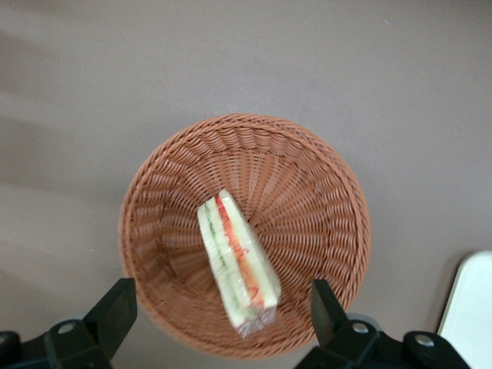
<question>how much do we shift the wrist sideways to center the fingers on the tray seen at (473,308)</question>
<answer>Right: 32.2 centimeters</answer>
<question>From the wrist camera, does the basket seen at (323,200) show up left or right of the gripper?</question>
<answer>Right</answer>
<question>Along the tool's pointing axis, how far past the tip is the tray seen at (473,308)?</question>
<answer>21.9 centimeters</answer>
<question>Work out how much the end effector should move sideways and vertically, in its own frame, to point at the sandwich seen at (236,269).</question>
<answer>Right: 0.1 centimeters, down: 5.2 centimeters</answer>
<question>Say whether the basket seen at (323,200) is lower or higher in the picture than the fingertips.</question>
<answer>Higher</answer>
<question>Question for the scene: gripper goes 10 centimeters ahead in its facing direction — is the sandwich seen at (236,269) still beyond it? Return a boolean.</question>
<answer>True</answer>
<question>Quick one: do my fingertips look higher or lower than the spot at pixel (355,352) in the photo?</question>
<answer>Higher</answer>
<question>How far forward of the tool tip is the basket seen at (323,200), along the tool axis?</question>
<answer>22.2 centimeters</answer>
